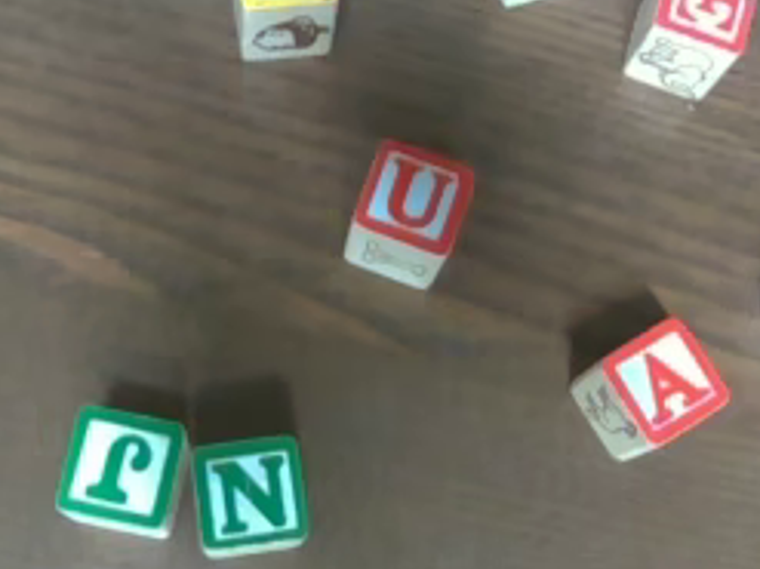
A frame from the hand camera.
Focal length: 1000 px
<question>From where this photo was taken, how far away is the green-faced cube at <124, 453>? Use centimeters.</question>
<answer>27.3 centimeters</answer>
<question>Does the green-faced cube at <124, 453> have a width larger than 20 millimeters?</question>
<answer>Yep</answer>
